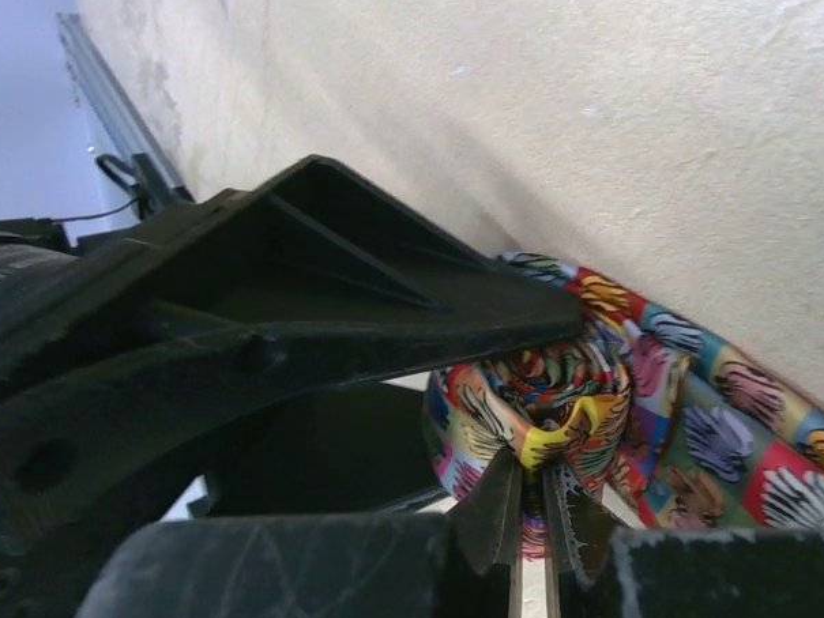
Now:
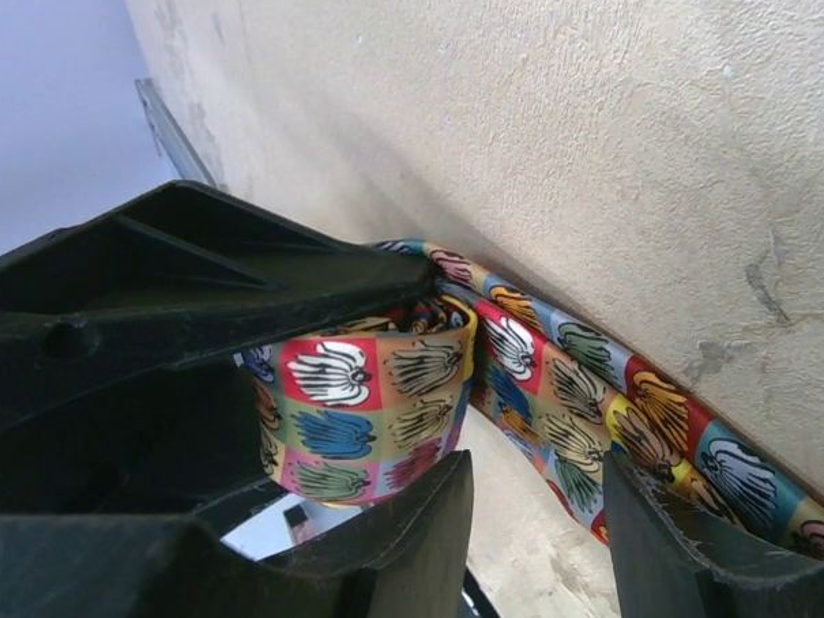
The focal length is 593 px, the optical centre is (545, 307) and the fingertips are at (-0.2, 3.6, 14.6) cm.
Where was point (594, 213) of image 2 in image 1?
[761, 316]
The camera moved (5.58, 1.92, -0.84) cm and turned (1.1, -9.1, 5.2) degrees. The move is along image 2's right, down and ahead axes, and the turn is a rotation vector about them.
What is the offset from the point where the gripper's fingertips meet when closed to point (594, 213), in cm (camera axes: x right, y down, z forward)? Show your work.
Same point in image 1: (761, 316)
Lens distortion: small
Without the rotation = (761, 316) rotated by (-1.1, 9.1, -5.2) degrees = (876, 303)
Shift in x = 876 − 594 = 282 px
Pixels from centre = 876 − 545 = 331 px
Depth = (focal length × move right − pixels from centre × move ahead) / shift = (593 × 5.58 − 331 × (-0.84)) / 282 = (3308.94 − (-278.04)) / 282 = 3586.98 / 282 = 12.7 cm
Right of the camera = (x − centre x) × depth / focal length = (594 − 545) × 12.7 / 593 = 1.0 cm
Down from the camera = (y − centre y) × depth / focal length = (213 − 307) × 12.7 / 593 = -2.0 cm
From the fingertips = (right, down, depth) − fingertips = (1.0, -2.0, 12.7) − (-0.2, 3.6, 14.6) = (1.2, -5.6, -1.9) cm
Between the fingers? no
